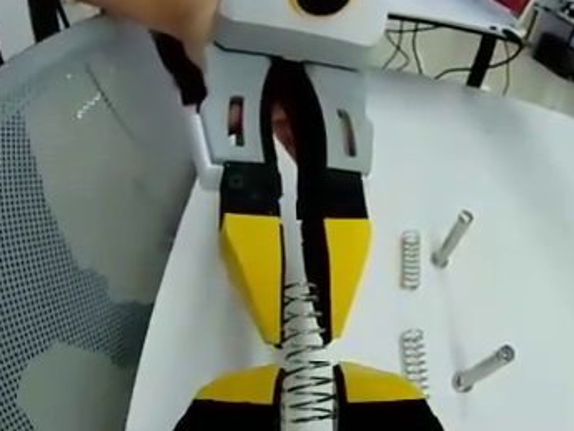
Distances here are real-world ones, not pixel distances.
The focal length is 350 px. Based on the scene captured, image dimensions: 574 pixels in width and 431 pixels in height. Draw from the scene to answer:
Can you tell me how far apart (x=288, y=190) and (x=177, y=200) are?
4.16 inches

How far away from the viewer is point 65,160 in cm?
21.0

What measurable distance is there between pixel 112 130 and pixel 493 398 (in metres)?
0.356

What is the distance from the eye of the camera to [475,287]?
0.888 feet

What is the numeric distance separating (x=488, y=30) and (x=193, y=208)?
1.491 ft

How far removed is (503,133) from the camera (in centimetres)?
46.5

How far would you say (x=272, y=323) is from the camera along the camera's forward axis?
12.3 centimetres

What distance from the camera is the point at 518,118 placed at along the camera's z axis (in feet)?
1.689

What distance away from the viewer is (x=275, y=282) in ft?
0.416

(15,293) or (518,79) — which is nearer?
(15,293)

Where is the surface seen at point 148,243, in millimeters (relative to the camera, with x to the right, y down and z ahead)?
(-115, 23, 277)

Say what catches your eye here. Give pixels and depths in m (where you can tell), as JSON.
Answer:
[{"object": "pins", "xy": [453, 237], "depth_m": 0.260}, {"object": "spring", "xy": [303, 345]}]

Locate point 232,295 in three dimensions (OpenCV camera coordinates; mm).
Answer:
(-40, 59, 253)

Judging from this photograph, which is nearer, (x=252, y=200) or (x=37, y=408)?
(x=252, y=200)

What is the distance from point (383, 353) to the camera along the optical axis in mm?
229

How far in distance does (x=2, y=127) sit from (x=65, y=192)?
0.066 meters

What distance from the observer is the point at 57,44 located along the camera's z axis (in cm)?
19.6

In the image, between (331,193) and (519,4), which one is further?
(519,4)
